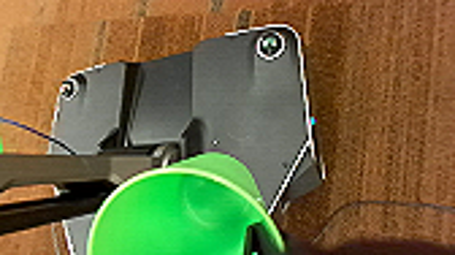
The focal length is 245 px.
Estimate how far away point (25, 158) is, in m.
0.270
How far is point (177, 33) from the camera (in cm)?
88.4
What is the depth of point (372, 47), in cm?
66.5
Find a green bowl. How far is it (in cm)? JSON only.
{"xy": [179, 210], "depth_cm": 18.1}
